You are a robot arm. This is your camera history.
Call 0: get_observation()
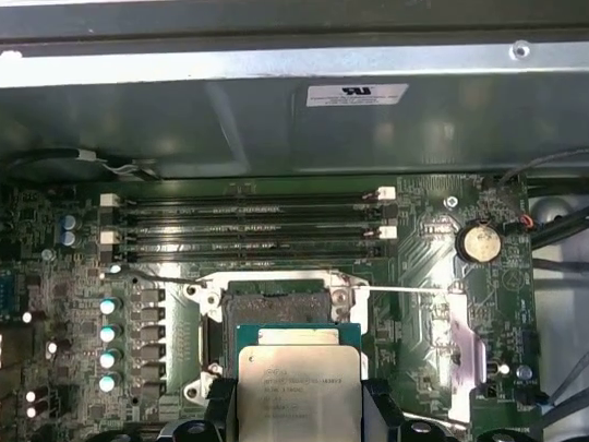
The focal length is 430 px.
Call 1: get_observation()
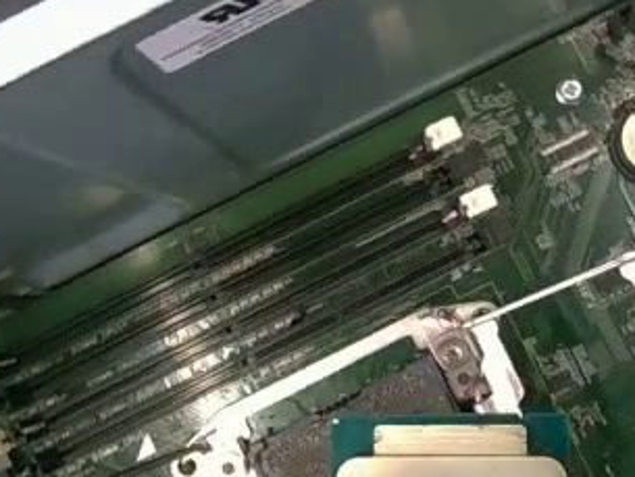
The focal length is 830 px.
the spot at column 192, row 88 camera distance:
15 cm
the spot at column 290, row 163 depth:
24 cm
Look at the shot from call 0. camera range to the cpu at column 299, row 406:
15 cm
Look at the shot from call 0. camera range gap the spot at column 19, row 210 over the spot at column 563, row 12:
14 cm
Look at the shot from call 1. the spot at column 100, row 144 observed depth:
16 cm
